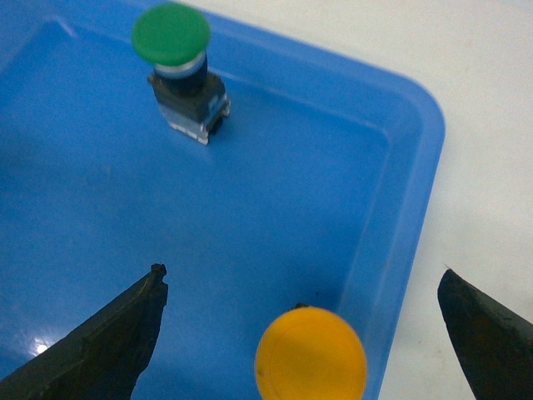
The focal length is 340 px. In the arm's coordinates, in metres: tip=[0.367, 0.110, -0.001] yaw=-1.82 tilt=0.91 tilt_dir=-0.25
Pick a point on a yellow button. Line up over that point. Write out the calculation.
Yellow button: pixel (309, 355)
Going straight down, the gripper lands at: (298, 296)
Gap right in the image ≈ 0.004 m
Gap up in the image ≈ -0.020 m
Image right, in the arm's axes = (cos(yaw), sin(yaw)) = (cos(-1.82), sin(-1.82)) = (-0.247, -0.969)
Image up, in the arm's axes = (-sin(yaw), cos(yaw)) = (0.969, -0.247)
Move = gap right · image right + gap up · image up = 0.004 · (-0.247, -0.969) + (-0.020) · (0.969, -0.247) = (-0.020, 0.001) m
New position = tip + move = (0.367, 0.110) + (-0.020, 0.001) = (0.347, 0.111) m
Distance to move = √((-0.020)² + 0.001²) = 0.02002 m
Lined up to begin with (within 0.02 m)? 0.02002 ≥ 0.02, so no
